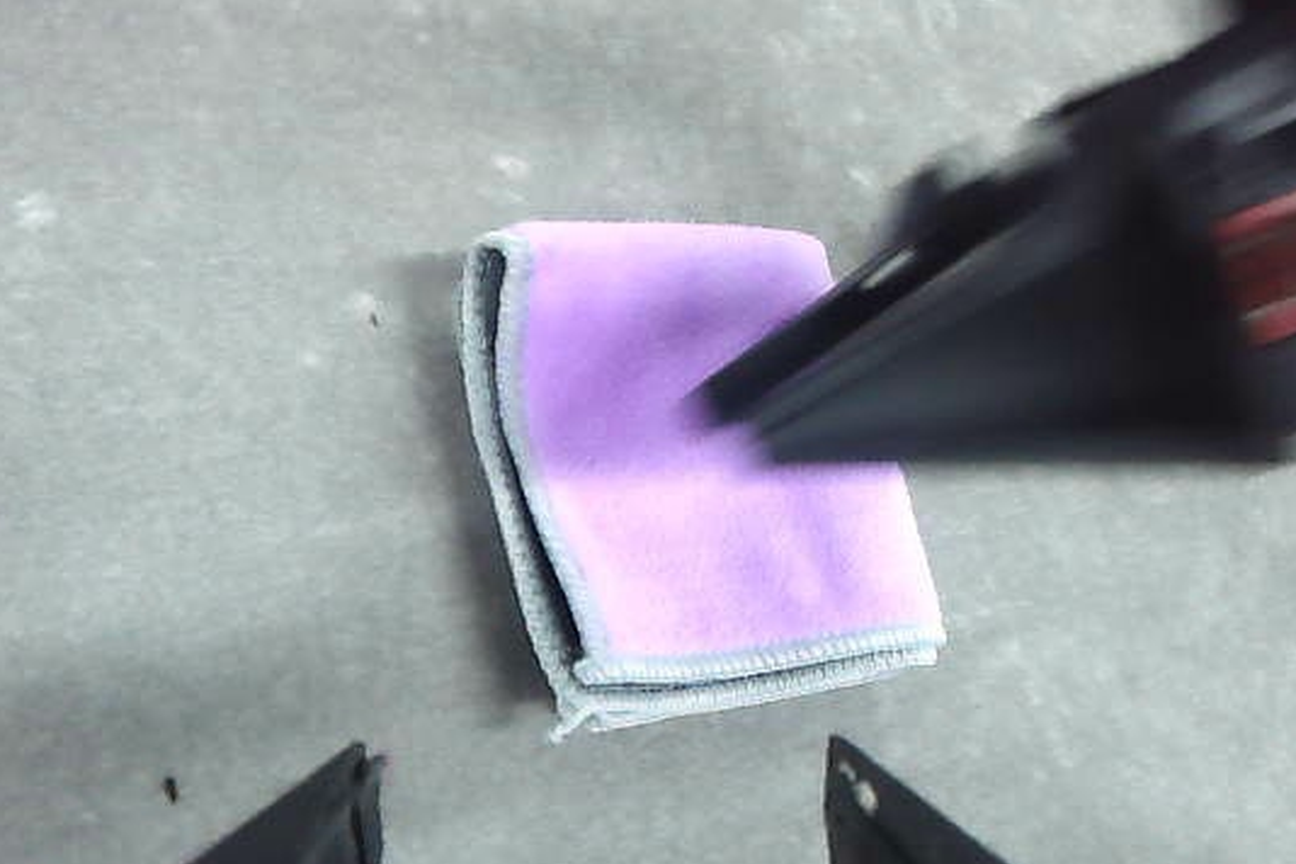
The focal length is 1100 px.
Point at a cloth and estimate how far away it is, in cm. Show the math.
Position in the image: (695, 576)
Edges: (625, 223), (756, 703)
Span in the image = √((756 − 625)² + (703 − 223)²) = 498 px
True span ≈ 13.0 cm
Depth = focal length × true span ÷ span in the image = 1100 × 13.0 ÷ 498 = 28.7 cm
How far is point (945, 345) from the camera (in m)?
0.17
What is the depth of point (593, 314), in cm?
28.7
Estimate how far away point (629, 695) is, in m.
0.27
